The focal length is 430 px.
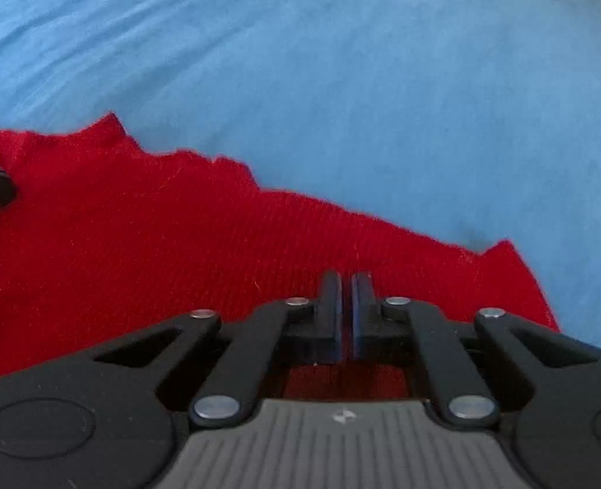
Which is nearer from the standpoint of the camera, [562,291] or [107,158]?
[562,291]

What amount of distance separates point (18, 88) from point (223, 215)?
27.1 cm

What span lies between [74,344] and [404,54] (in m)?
0.29

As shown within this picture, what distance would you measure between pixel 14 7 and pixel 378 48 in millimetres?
532

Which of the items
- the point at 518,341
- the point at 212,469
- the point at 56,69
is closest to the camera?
the point at 212,469

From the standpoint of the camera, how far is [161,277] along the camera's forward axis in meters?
0.15

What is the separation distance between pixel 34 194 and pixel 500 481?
0.704 feet

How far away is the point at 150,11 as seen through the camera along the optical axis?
39.5 centimetres

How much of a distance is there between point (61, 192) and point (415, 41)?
0.29 metres

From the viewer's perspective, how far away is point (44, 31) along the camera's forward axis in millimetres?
383

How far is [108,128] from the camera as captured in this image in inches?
9.09

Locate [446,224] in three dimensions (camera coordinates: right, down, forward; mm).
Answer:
(66, -8, 187)

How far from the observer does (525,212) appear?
0.19 metres

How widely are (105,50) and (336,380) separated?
34.6 centimetres

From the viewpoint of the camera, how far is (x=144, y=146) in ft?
0.77

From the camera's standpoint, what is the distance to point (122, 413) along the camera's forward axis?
2.31 inches

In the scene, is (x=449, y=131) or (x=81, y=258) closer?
(x=81, y=258)

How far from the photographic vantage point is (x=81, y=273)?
15.5 cm

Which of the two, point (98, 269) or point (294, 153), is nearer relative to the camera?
point (98, 269)

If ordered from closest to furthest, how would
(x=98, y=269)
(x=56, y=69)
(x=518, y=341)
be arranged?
(x=518, y=341)
(x=98, y=269)
(x=56, y=69)

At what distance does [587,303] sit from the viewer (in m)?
0.15

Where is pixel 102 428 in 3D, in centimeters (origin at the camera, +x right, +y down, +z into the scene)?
(-2.9, 2.7, 5.5)

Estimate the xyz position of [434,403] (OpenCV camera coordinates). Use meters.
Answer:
(0.020, 0.025, 0.062)
